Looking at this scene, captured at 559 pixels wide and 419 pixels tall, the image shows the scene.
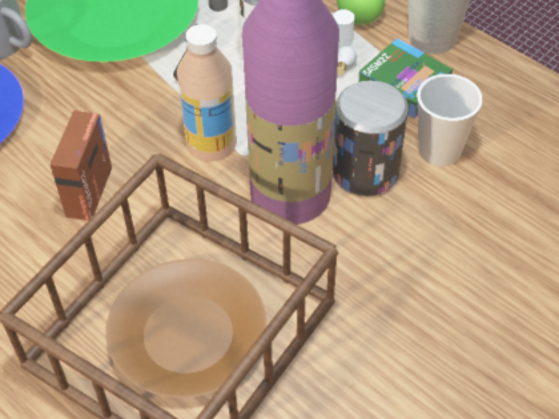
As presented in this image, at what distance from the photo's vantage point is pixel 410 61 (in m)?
1.123

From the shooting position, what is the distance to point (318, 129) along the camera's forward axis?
2.978 feet

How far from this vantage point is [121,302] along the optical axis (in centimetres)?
93.3

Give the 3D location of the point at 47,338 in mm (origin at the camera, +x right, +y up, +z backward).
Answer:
(-199, -111, -820)

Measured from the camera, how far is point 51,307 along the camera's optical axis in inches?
37.49

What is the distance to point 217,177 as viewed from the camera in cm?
105.4

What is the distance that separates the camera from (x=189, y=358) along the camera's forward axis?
911mm

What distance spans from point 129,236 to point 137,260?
0.030 meters

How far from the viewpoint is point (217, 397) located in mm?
784

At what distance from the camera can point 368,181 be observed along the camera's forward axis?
3.314 ft

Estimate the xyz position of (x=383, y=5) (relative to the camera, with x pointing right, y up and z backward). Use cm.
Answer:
(13.0, 25.3, -118.1)

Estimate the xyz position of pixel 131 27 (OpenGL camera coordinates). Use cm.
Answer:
(-18.7, 23.0, -119.9)

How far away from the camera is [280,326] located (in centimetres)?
82.7
